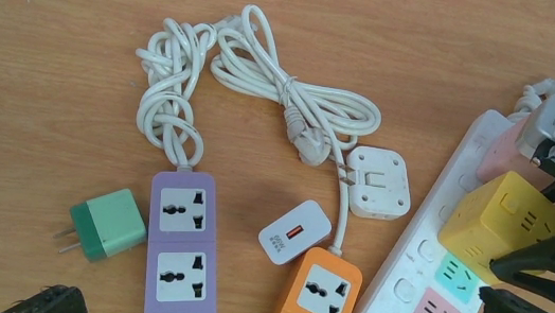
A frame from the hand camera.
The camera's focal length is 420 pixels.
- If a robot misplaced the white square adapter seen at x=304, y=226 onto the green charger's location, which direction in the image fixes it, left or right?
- Right
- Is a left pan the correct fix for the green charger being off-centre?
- Yes
